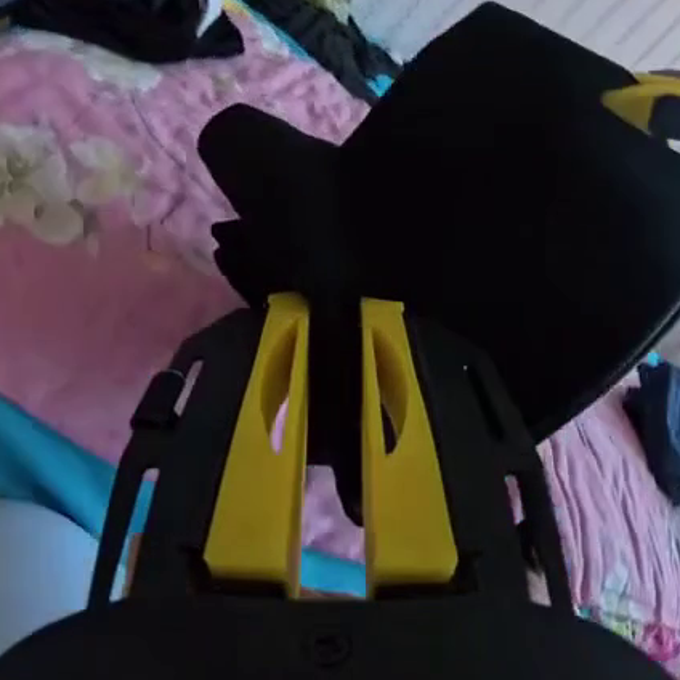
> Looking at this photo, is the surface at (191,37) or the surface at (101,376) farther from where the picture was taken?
surface at (191,37)
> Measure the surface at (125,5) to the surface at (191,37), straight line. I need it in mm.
112
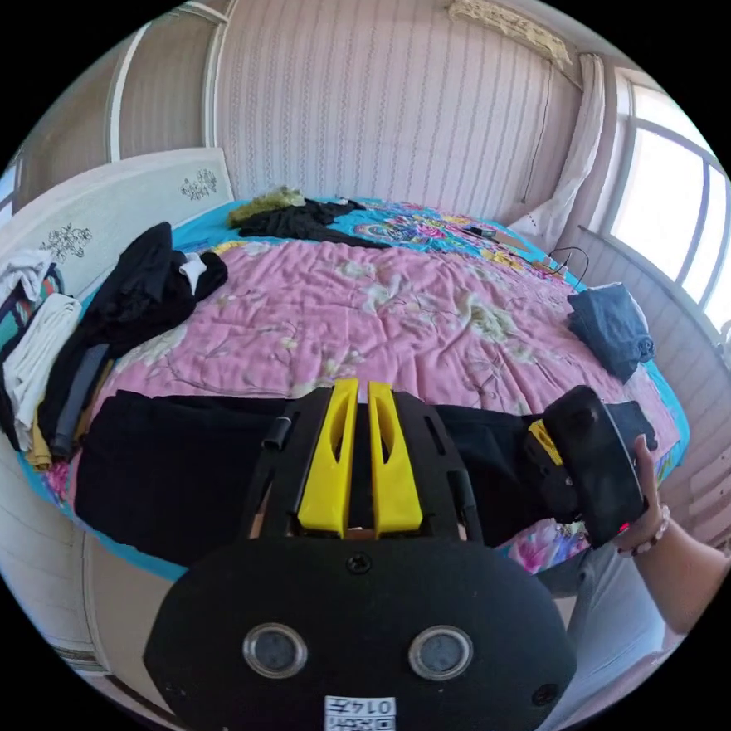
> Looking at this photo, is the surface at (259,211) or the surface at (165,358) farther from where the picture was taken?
surface at (259,211)
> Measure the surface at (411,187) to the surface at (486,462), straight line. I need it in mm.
2308
